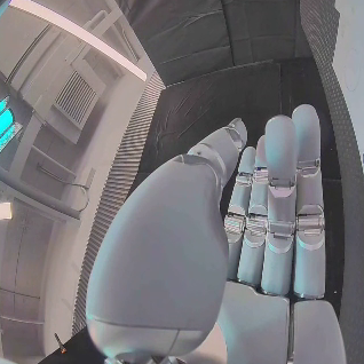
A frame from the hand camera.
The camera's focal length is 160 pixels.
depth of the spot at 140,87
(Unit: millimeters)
1840 millimetres
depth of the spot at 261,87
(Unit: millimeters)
834 millimetres
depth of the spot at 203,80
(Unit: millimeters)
1148 millimetres
